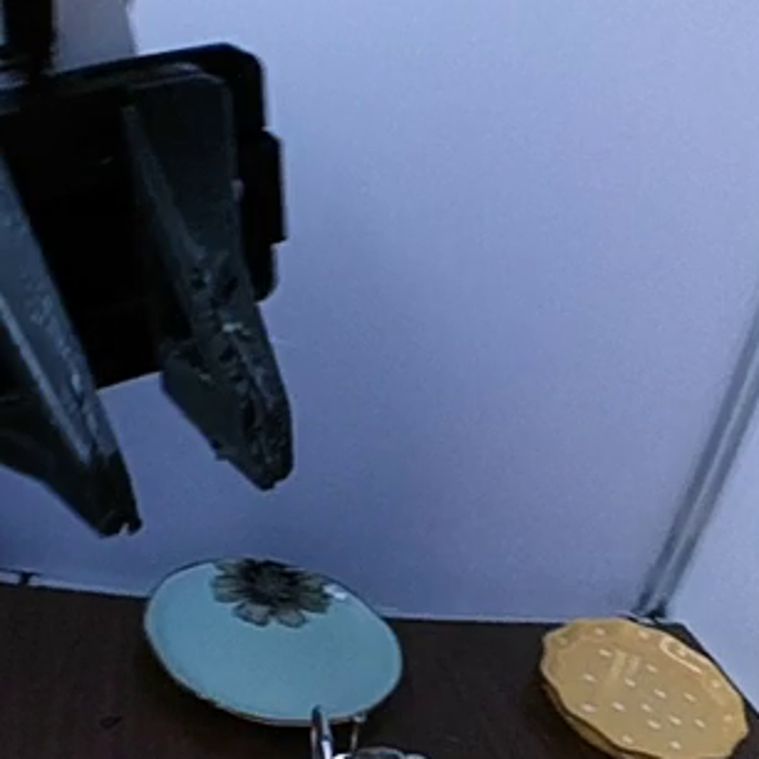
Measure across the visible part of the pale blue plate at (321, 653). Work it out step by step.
True span ≈ 19.5 cm
Edges: (144, 621), (400, 670)
Span in pixels = √((400 − 144)² + (670 − 621)²) = 261 px
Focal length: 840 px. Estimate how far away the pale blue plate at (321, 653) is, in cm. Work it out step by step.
Depth = focal length × true span ÷ span in pixels = 840 × 19.5 ÷ 261 = 62.8 cm
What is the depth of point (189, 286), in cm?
13.0
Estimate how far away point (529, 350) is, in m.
0.729
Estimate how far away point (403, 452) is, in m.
0.739
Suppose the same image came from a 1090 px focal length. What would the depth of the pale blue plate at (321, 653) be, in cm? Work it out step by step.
Depth = focal length × true span ÷ span in pixels = 1090 × 19.5 ÷ 261 = 81.4 cm
